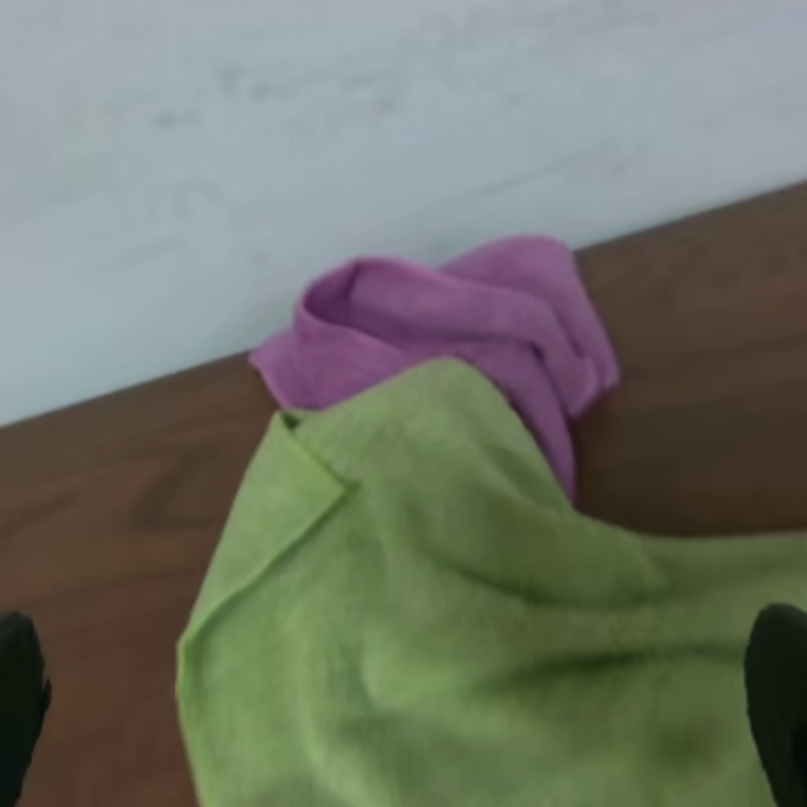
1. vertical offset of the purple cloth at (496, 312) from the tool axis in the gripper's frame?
31 mm down.
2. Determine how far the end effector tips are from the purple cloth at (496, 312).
Approximately 258 mm.
